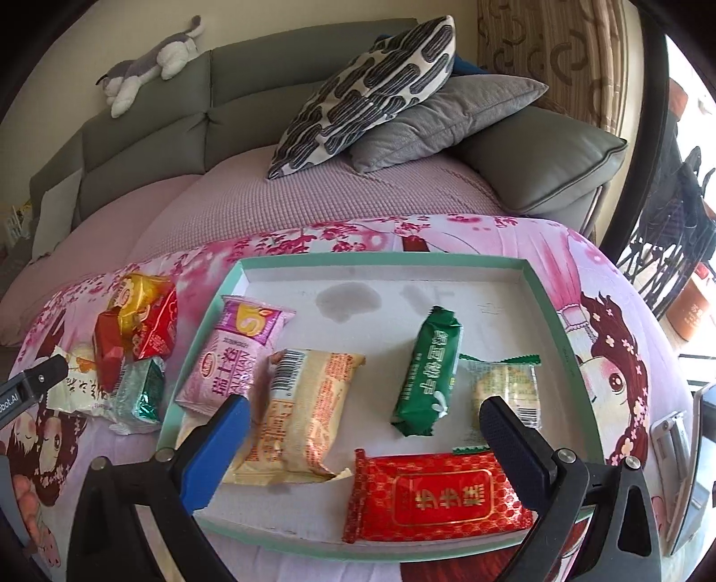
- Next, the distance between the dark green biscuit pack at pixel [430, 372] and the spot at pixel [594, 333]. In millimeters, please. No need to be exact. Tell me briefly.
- Around 200 mm, point to point.
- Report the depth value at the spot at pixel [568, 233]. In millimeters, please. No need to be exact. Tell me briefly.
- Somewhere near 324 mm.
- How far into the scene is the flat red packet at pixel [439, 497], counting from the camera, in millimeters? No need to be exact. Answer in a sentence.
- It's about 129 mm away.
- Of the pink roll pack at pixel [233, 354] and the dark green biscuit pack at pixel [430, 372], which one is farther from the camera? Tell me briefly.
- The pink roll pack.
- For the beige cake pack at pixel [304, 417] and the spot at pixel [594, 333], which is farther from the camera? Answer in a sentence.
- The spot at pixel [594, 333] is further away.
